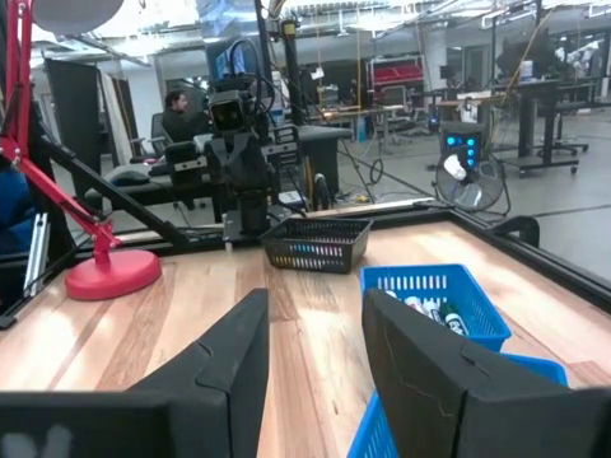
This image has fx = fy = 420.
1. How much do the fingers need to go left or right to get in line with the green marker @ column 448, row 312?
right 17.1 centimeters
